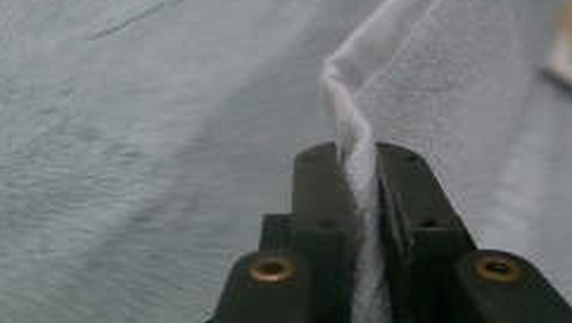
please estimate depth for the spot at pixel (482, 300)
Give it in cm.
6.5 centimeters

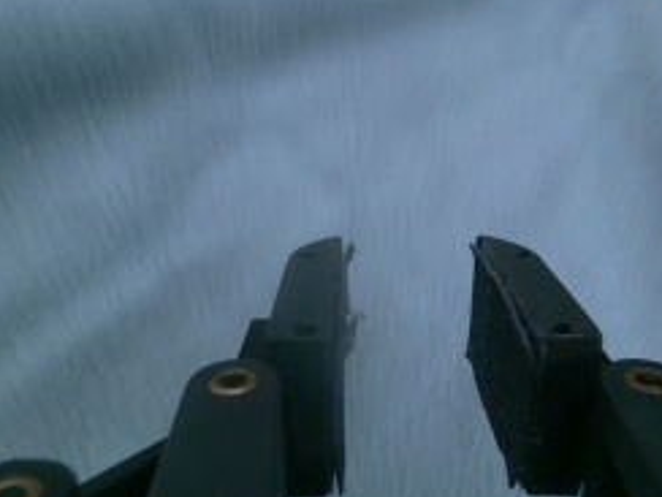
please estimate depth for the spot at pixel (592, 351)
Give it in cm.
7.2 centimeters

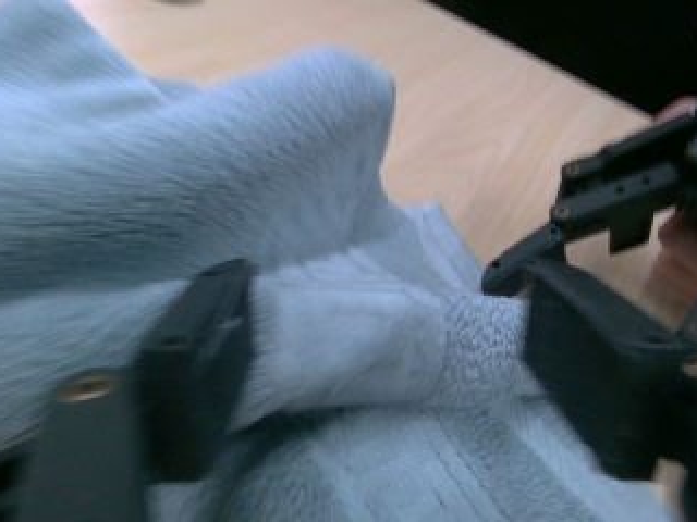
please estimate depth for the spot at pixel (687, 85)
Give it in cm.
48.7 centimeters

